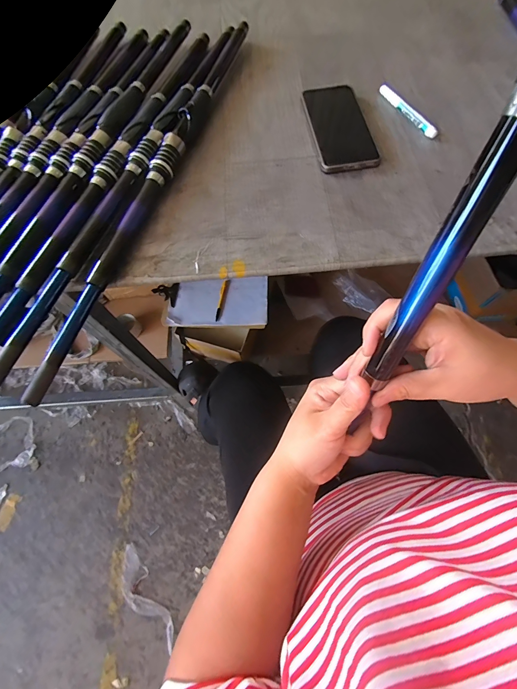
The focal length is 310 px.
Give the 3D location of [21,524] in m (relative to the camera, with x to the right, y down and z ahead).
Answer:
(-0.730, 0.554, 0.945)

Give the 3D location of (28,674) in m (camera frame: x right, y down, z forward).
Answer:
(-0.599, 0.860, 0.799)

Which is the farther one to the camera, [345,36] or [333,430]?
[345,36]

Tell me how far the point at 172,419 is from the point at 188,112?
903 millimetres

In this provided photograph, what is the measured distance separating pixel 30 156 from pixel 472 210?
497 mm

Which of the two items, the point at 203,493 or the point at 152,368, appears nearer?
the point at 152,368

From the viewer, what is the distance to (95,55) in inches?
20.69

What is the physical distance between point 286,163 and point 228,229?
13.1cm

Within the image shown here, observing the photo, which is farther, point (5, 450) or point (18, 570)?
point (5, 450)

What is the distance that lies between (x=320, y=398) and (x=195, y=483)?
2.828 ft

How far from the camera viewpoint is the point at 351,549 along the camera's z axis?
0.231 metres

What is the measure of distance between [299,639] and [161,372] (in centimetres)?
63.5

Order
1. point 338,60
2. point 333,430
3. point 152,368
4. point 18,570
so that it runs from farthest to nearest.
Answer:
point 18,570 → point 152,368 → point 338,60 → point 333,430

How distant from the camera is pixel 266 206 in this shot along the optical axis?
375 millimetres

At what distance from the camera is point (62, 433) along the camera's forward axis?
1063mm

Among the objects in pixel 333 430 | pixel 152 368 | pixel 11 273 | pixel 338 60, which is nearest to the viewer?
pixel 333 430

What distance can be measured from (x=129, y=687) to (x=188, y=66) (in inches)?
53.88

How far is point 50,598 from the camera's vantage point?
86.6 centimetres

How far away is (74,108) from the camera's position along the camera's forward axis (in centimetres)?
43.9

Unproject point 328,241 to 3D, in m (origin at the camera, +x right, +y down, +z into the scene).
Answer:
(0.079, -0.117, 0.349)

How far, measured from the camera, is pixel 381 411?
0.246m

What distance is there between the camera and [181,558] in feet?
2.963

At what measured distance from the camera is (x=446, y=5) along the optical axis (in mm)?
560
